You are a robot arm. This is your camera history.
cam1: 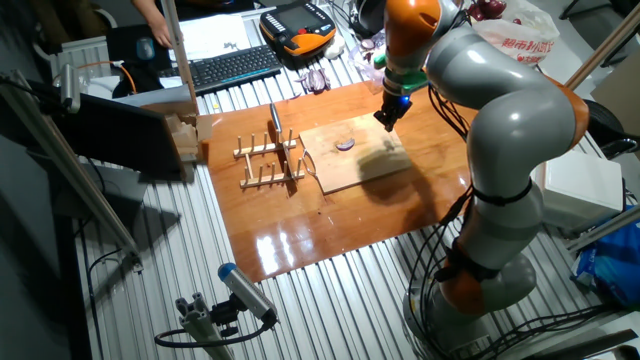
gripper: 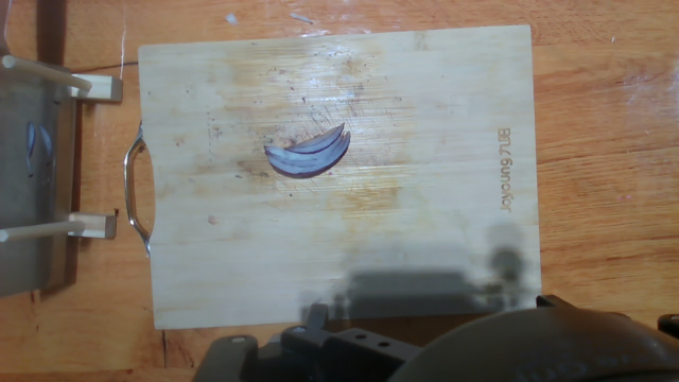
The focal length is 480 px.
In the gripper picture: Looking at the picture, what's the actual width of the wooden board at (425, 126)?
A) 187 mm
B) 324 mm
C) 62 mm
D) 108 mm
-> B
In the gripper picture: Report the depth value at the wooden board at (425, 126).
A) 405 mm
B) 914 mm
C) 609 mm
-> A
